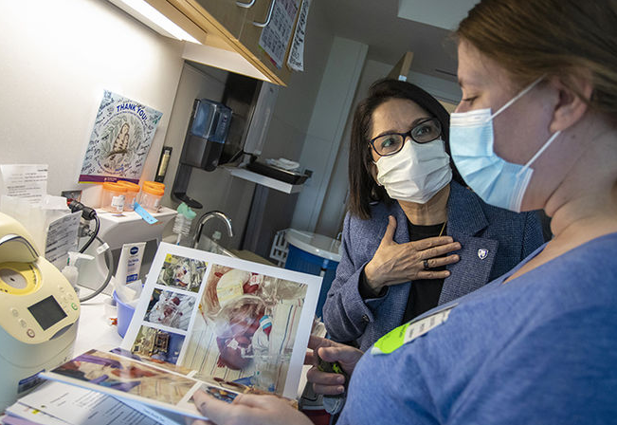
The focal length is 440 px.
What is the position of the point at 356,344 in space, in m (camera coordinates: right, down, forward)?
(0.16, 0.43, 1.40)

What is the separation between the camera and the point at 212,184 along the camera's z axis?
7.33 feet

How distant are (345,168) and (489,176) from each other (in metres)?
3.61

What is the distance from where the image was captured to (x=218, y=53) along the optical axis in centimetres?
141

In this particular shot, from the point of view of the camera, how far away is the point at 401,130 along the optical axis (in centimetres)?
124

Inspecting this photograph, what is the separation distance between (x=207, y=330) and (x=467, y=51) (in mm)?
688

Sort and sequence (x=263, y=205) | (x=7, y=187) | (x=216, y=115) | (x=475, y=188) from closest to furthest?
(x=475, y=188), (x=7, y=187), (x=216, y=115), (x=263, y=205)

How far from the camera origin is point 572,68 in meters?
0.49

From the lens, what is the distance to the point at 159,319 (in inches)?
35.4

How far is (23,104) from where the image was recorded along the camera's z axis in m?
0.98

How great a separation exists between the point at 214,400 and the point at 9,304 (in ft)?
1.20

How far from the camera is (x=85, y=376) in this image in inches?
25.0

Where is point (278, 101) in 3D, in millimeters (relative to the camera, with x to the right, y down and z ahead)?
(-190, -703, 2828)

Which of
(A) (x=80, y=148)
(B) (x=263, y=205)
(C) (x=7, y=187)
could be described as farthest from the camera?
(B) (x=263, y=205)

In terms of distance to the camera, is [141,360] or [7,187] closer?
[141,360]

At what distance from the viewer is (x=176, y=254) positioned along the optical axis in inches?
36.7

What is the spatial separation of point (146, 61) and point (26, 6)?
0.46m

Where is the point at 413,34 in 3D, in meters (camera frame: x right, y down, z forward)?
(0.77, -1.29, 3.23)

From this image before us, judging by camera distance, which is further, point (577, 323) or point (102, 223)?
point (102, 223)

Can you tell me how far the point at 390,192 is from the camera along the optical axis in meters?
1.25

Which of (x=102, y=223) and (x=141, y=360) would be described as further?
(x=102, y=223)

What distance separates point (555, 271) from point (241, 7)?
2.95 ft

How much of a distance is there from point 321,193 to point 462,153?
347cm
